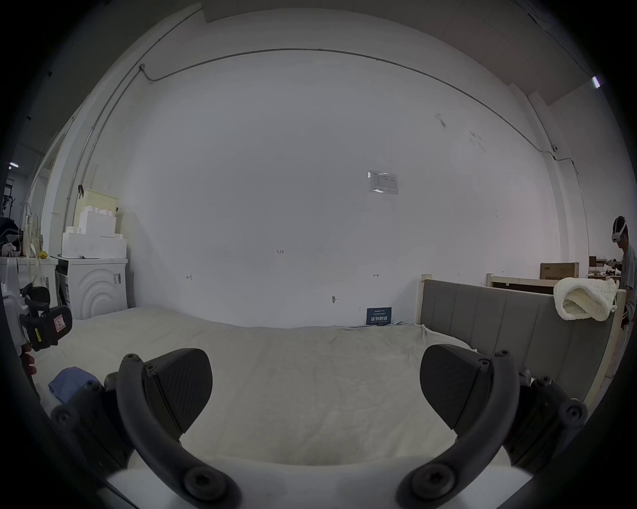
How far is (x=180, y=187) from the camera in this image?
3.605 feet

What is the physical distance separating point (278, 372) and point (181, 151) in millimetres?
1669

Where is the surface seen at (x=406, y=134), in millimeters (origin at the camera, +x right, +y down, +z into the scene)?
(717, -991, 1235)

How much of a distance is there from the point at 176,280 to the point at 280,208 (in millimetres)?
896

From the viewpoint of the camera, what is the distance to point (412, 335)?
878mm

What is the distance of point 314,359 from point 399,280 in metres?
0.793

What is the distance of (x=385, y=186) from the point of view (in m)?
1.205

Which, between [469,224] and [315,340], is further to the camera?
[469,224]

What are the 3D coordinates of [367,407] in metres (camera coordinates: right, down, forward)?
(0.134, 0.423, 0.402)

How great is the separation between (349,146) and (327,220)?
0.582 m

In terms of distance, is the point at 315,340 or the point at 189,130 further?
the point at 189,130

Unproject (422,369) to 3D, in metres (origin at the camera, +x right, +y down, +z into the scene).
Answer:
(0.056, 0.062, 0.081)

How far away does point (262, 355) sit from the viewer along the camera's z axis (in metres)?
0.699

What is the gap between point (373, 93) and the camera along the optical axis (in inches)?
48.61

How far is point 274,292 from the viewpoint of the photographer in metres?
1.124

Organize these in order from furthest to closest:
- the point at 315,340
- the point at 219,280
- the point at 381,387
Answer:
the point at 219,280 > the point at 315,340 > the point at 381,387

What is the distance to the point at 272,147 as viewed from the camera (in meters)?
1.156

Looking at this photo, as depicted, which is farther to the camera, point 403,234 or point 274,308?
point 403,234

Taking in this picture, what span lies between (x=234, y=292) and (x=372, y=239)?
0.945 m

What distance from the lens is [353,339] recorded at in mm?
898

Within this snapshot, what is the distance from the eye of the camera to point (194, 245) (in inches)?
43.21

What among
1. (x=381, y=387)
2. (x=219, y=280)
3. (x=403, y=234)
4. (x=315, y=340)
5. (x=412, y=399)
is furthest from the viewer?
(x=403, y=234)

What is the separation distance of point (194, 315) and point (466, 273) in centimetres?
209.2
